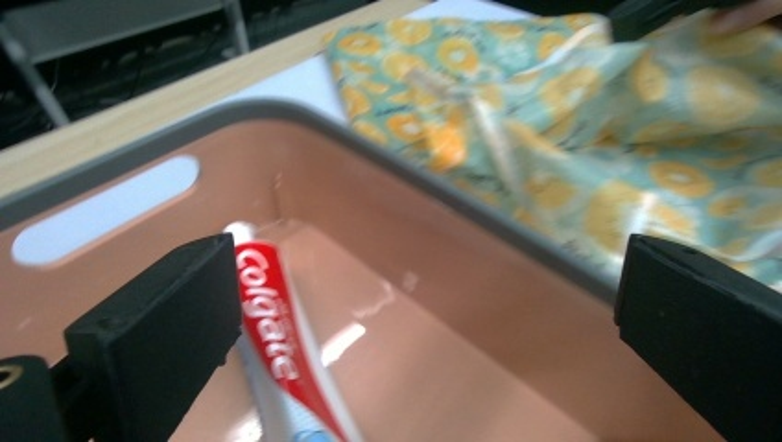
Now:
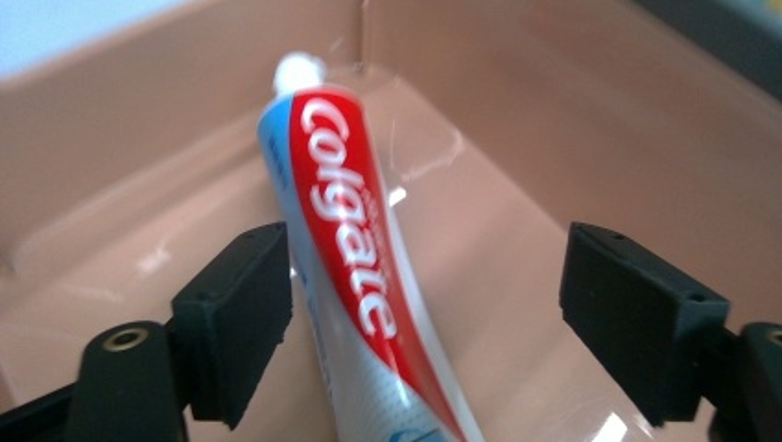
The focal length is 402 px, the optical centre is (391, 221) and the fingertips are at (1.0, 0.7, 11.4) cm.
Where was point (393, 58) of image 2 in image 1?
[303, 213]
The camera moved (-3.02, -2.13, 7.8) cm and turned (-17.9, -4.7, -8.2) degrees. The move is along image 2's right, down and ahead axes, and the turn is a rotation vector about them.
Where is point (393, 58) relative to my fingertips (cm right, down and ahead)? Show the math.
Same point in image 1: (303, 213)
Lens distortion: small
Without the rotation = (303, 213) rotated by (17.9, 4.7, 8.2) degrees = (344, 73)
Parallax in x = 344 − 393 = -49 px
Pixels from centre = 344 − 391 = -47 px
Depth = (focal length × move right − pixels from centre × move ahead) / parallax = (402 × (-3.02) − (-47) × 7.8) / (-49) = (-1214.04 − (-366.6)) / (-49) = -847.44 / (-49) = 17.3 cm
Right of the camera = (x − centre x) × depth / focal length = (393 − 391) × 17.3 / 402 = 0.1 cm
Down from the camera = (y − centre y) × depth / focal length = (58 − 221) × 17.3 / 402 = -7.0 cm
From the fingertips = (right, down, depth) − fingertips = (0.1, -7.0, 17.3) − (1.0, 0.7, 11.4) = (-0.9, -7.7, 5.9) cm
Would closing now pinch that exact spot? no
